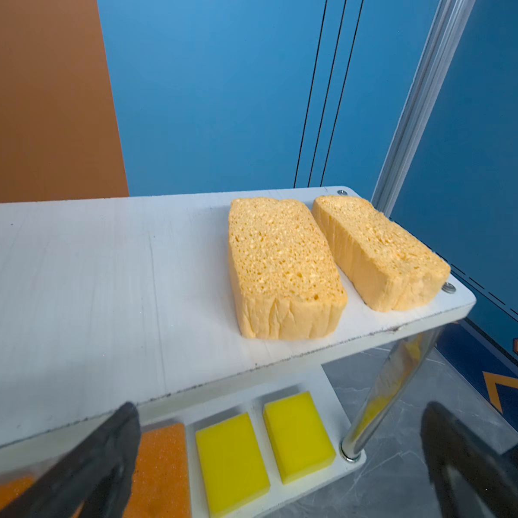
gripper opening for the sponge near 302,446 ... 73 millimetres.
